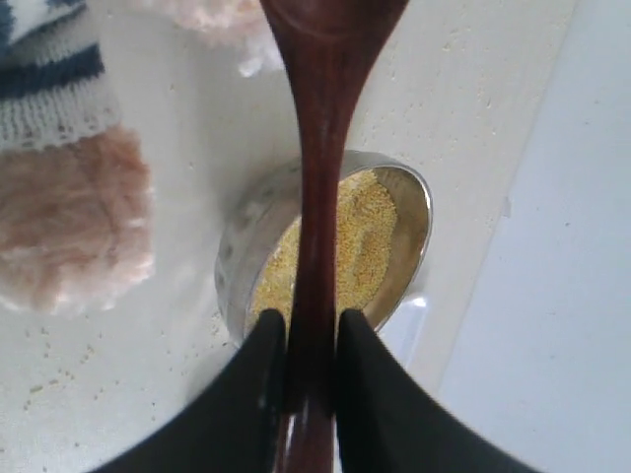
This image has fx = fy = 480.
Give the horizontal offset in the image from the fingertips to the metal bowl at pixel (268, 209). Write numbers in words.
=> Two centimetres left.
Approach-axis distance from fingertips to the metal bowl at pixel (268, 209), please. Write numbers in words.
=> Eleven centimetres.
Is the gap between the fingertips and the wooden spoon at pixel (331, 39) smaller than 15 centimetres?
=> Yes.
